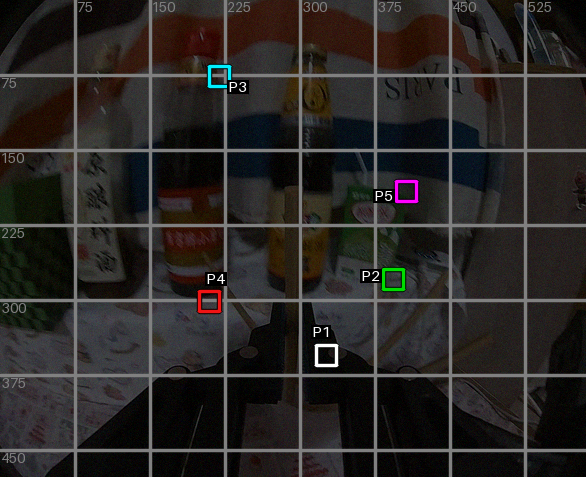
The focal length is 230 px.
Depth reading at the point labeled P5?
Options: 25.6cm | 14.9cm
25.6cm

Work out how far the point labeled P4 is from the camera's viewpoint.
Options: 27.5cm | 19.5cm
19.5cm

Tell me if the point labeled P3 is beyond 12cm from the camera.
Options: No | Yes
Yes

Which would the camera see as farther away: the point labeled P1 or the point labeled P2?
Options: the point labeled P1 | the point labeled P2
the point labeled P2

